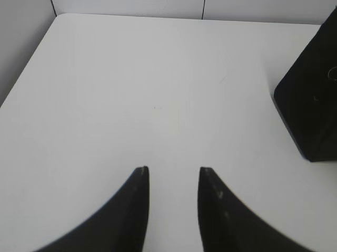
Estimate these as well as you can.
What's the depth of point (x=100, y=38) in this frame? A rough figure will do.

Point (x=100, y=38) sits 53 cm from the camera.

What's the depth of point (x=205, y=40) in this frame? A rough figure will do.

Point (x=205, y=40) sits 55 cm from the camera.

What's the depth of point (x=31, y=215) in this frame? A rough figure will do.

Point (x=31, y=215) sits 28 cm from the camera.

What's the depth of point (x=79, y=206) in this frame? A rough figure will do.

Point (x=79, y=206) sits 29 cm from the camera.

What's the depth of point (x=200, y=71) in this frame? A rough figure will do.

Point (x=200, y=71) sits 48 cm from the camera.

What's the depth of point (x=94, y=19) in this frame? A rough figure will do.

Point (x=94, y=19) sits 58 cm from the camera.

